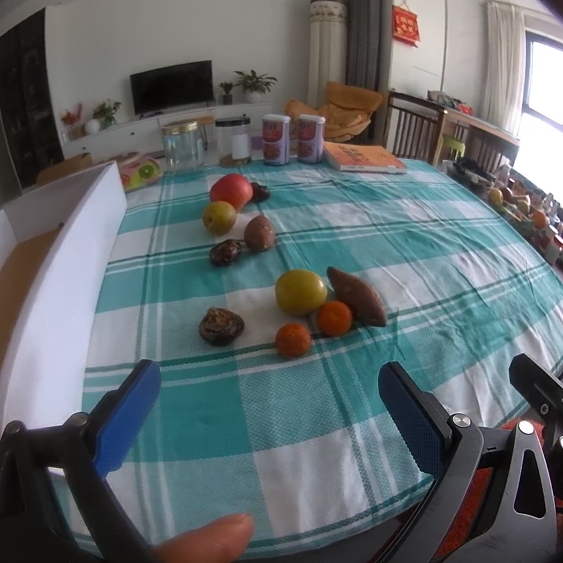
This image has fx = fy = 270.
The camera sees the wrinkled dark fruit near (219, 327) at a depth of 24 cm.
The camera sees the red apple at a depth of 39 cm.
The camera sees the smooth yellow-green fruit near (301, 290) at a depth of 25 cm.
From the red apple near (233, 188) to the smooth yellow-green fruit near (301, 290) it is 22 cm.
The smooth yellow-green fruit near (301, 290) has a width of 5 cm.
Width-wise, the wrinkled dark fruit near (219, 327) comes in at 4 cm.
